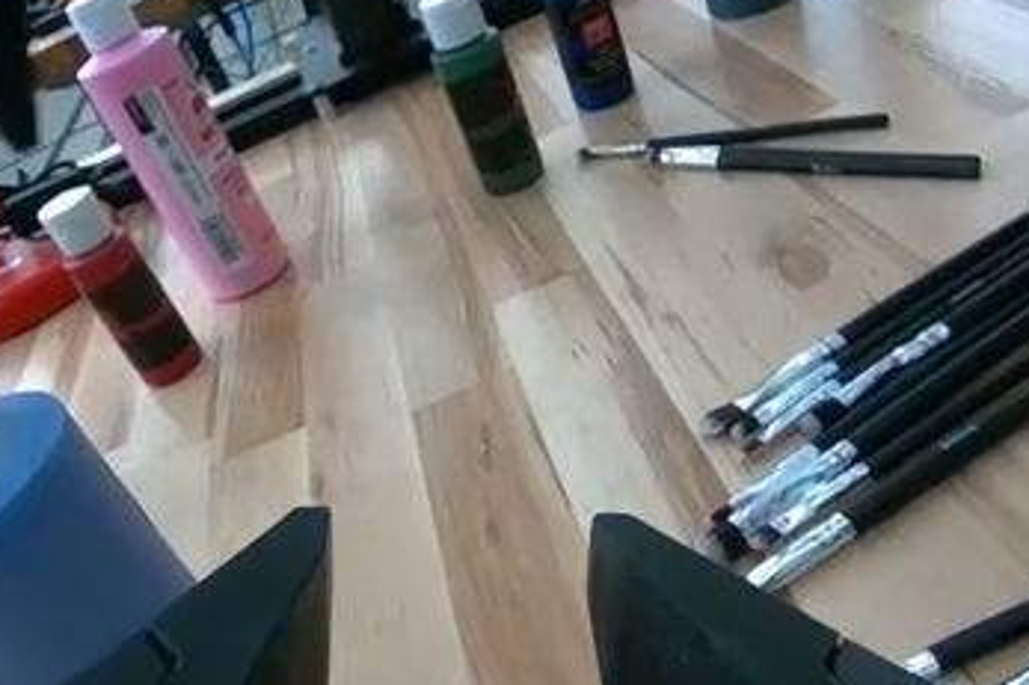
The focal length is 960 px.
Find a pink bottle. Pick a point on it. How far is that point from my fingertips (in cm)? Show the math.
Where the fingertips would meet: pixel (478, 572), depth ≈ 11.0 cm
Pink bottle: pixel (134, 78), depth ≈ 44.9 cm
Forward = object depth - fingertip depth = 44.9 - 11.0 = 33.9 cm
Right of the fingertips ≈ -12.9 cm
Down from the fingertips ≈ -17.2 cm
Total distance = sqrt(forward^2 + right^2 + down^2) = sqrt(33.9^2 + (-12.9)^2 + (-17.2)^2) = 40.1 cm
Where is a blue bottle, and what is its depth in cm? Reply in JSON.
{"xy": [4, 547], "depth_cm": 16.6}
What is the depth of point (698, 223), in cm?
39.7
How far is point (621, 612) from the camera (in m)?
0.095
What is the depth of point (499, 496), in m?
0.320
